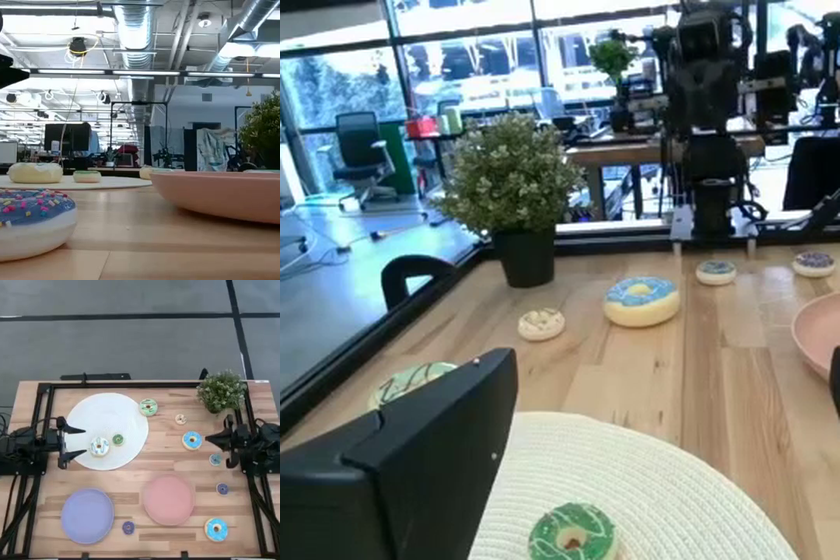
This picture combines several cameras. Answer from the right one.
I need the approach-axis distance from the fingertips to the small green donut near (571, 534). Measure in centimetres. 12 centimetres
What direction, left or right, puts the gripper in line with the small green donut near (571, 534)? left
